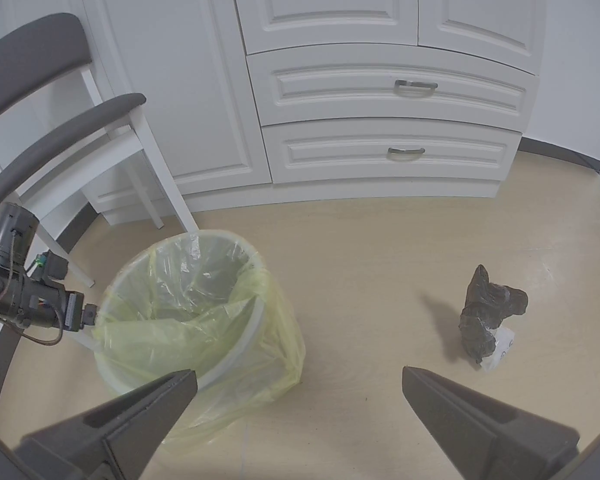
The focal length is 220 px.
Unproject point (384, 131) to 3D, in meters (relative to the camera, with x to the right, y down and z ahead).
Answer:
(0.229, -0.296, 0.563)

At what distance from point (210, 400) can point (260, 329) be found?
0.262 feet

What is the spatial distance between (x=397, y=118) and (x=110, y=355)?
737mm

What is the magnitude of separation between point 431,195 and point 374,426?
2.284 feet

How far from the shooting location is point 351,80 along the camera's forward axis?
1.562ft

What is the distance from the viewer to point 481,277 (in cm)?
28.3

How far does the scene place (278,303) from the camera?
0.231 m

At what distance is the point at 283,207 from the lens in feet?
2.434

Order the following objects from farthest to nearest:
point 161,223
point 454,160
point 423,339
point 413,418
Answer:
point 161,223
point 454,160
point 423,339
point 413,418

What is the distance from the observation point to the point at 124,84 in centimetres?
45.1

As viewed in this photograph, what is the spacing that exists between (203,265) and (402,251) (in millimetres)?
474

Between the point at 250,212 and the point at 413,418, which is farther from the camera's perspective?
the point at 250,212

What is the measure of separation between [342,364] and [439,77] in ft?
2.266

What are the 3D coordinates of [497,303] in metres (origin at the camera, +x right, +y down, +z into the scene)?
(0.308, 0.092, 0.273)

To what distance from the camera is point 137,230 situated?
766 millimetres

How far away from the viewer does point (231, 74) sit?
47.1 cm

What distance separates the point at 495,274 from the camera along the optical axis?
45.9 centimetres

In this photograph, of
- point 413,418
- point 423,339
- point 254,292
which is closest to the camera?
point 254,292

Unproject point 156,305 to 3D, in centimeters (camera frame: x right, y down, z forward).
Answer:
(-21.4, 9.3, 28.8)

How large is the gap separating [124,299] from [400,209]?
0.722 metres

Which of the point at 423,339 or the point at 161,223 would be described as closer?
the point at 423,339

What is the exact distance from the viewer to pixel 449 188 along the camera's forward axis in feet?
2.199

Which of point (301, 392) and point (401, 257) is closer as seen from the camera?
point (301, 392)
